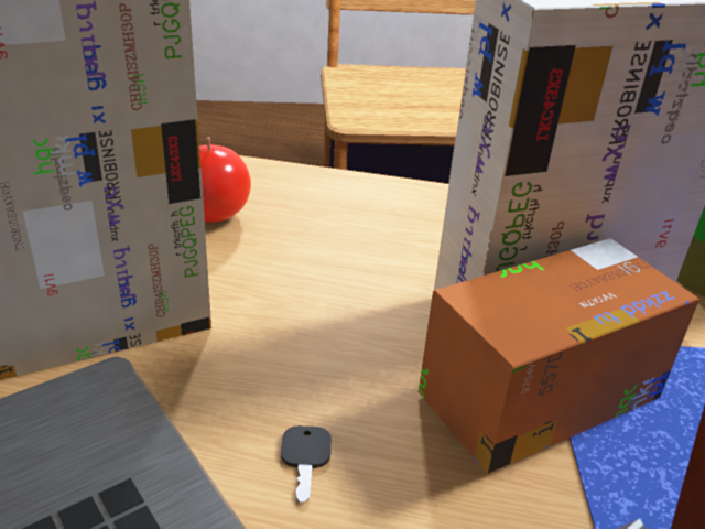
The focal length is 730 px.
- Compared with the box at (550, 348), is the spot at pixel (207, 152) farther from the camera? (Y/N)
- Y
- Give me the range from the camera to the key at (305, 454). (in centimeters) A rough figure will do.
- 39 cm
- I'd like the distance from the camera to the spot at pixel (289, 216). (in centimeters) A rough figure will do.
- 59 cm
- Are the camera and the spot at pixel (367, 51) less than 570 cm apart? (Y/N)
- Y
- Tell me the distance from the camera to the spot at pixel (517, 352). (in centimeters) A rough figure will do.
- 35 cm
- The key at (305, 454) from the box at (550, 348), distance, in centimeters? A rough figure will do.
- 14 cm
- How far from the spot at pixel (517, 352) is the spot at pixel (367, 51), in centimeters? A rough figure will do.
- 255 cm
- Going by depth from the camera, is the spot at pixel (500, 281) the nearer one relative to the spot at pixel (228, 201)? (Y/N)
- Y
